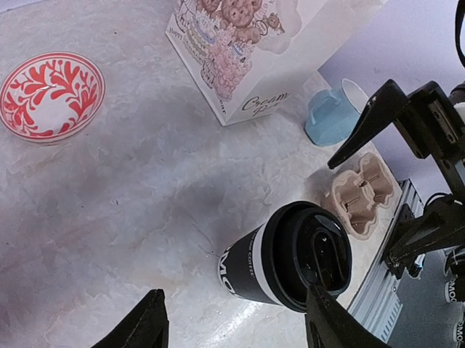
**Does moving the red-patterned bowl at pixel (52,94) to the image centre require decreasing its x-coordinate?**
no

**Cropping away the half of the image with the red-patterned bowl at pixel (52,94), which half would be kept, right or left?**
right

**If the image centre were the origin and the x-axis pointed right, would the cup's x value be positive or negative?**
positive

**Should the gripper head left in the camera's view if it wants to get sideways closer to the cup?**
no

